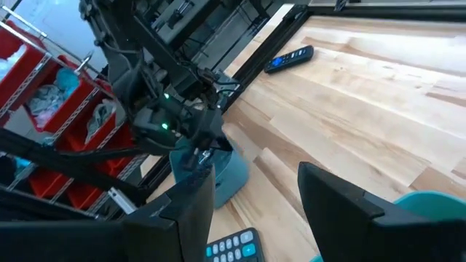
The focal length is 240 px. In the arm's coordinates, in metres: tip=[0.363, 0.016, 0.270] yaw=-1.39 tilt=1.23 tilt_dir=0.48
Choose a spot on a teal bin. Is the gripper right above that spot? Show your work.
Teal bin: pixel (434, 204)
Spot straight below the gripper: below the picture
Offset right in the picture ≈ 0.064 m
Offset up in the picture ≈ 0.047 m
Picture right, in the arm's axes = (cos(yaw), sin(yaw)) = (cos(-1.39), sin(-1.39)) = (0.180, -0.984)
Picture up, in the arm's axes = (-sin(yaw), cos(yaw)) = (0.984, 0.180)
Move = offset right × picture right + offset up × picture up = 0.064 × (0.180, -0.984) + 0.047 × (0.984, 0.180) = (0.058, -0.055) m
Goal = tip + move = (0.363, 0.016) + (0.058, -0.055) = (0.421, -0.039) m
Distance to move = √(0.058² + (-0.055)²) = 0.080 m
Lined up (within 0.02 m)? 0.080 ≥ 0.02, so no
